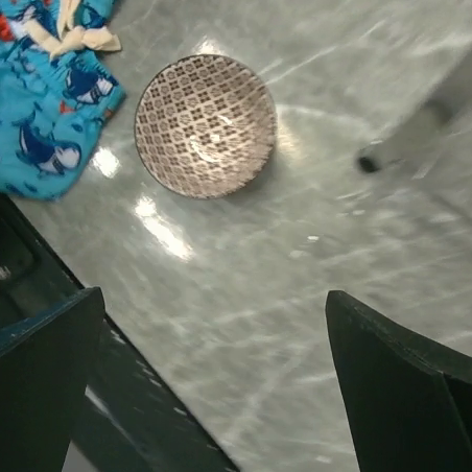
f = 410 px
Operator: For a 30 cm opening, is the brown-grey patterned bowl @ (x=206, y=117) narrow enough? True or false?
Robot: true
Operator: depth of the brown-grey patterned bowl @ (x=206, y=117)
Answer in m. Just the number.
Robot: 0.384
